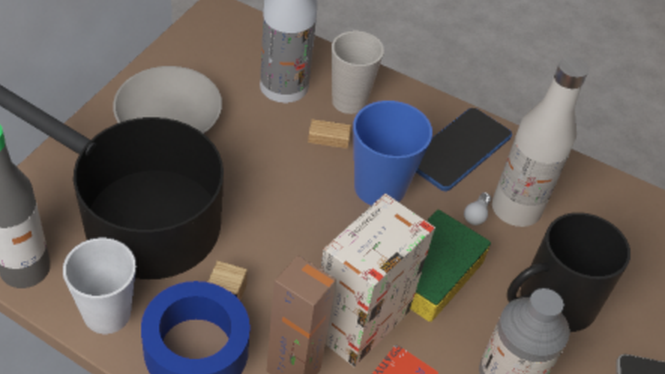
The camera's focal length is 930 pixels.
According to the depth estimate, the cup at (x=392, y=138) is 115.4 cm from the camera.
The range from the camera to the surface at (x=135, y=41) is 143.2 cm.
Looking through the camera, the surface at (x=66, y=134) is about 104.9 cm away.
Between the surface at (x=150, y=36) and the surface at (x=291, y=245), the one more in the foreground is the surface at (x=291, y=245).
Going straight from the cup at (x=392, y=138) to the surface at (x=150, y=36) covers 51.2 cm.
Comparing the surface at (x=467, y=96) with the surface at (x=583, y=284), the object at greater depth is the surface at (x=467, y=96).
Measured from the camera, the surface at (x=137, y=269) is 103.5 cm away.
